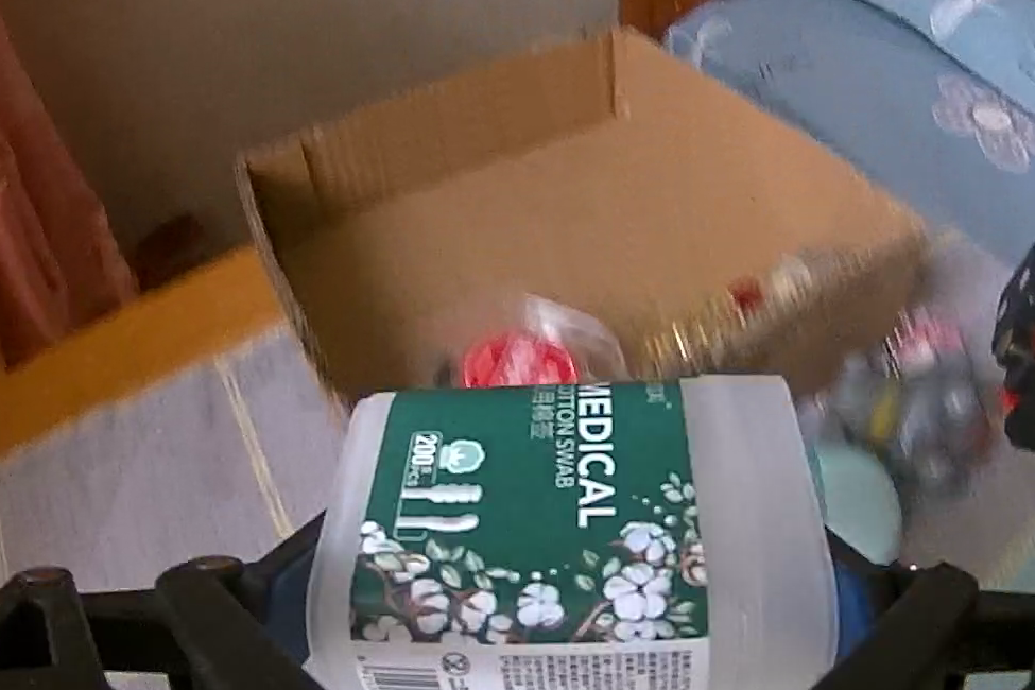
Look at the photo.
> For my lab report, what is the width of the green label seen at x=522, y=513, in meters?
The green label seen at x=522, y=513: about 0.051 m.
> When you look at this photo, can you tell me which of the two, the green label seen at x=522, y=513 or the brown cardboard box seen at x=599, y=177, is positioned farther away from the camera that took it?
The brown cardboard box is the farther one.
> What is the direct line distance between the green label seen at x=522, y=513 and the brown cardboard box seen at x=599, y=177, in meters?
Estimated: 0.362 m.
